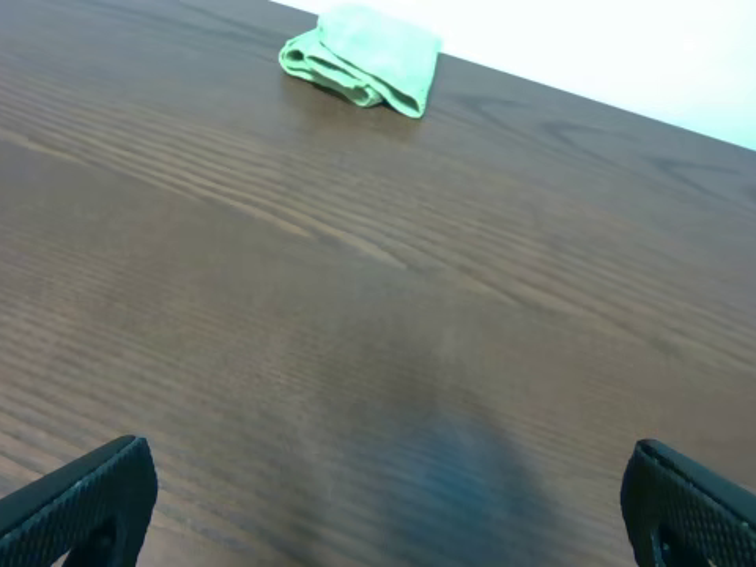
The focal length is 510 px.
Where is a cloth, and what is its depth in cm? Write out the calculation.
Pixel: (366, 54)
Edges: (304, 33), (431, 82)
Size in pixels = √((431 − 304)² + (82 − 33)²) = 136 px
Actual size ≈ 11.8 cm
Distance from the camera = focal length × actual size ÷ size in pixels = 510 × 11.8 ÷ 136 = 44.2 cm
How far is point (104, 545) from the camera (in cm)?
8.2
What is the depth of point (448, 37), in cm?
56.5
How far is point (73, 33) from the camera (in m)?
0.441
